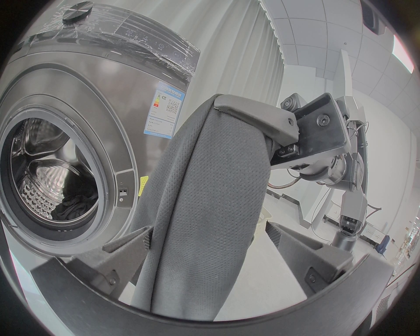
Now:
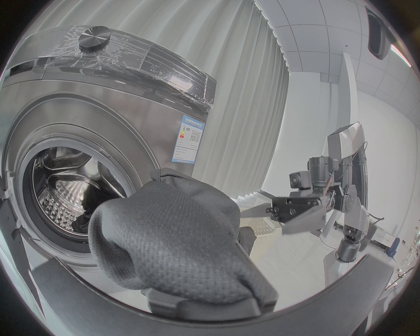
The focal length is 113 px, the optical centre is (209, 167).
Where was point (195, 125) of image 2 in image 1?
[173, 94]
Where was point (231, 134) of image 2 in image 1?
hidden
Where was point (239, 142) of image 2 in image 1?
hidden
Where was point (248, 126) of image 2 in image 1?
hidden
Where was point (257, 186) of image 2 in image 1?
hidden
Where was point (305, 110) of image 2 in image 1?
hidden
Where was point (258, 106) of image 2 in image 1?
[250, 93]
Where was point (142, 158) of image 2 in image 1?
[109, 128]
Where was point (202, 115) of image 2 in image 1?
[182, 84]
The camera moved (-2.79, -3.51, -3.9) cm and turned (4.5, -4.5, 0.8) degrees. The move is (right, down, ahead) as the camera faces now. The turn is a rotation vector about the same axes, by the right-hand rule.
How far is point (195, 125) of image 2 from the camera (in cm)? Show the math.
In image 1: (173, 94)
Lens distortion: too large to triangulate
Depth by eye ≈ 26.4 cm
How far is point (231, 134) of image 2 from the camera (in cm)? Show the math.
In image 1: hidden, so can't triangulate
Depth by eye ≈ 102.1 cm
